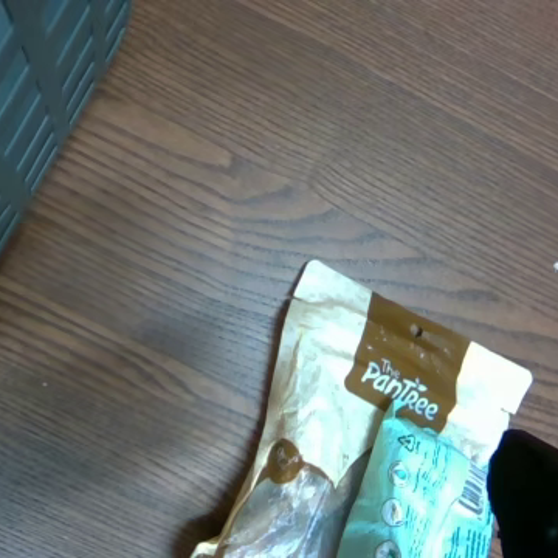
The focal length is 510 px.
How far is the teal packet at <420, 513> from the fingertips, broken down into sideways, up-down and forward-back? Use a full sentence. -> In gripper coordinates, the offset from the fingertips to the teal packet at <420, 513> is 3.9 in to the right, 5.6 in down and 4.0 in forward.
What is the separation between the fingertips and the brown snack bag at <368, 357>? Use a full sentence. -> Right now, the brown snack bag is 8.0 in from the gripper tips.
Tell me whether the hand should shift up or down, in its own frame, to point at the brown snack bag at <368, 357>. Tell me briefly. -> You'd move down.
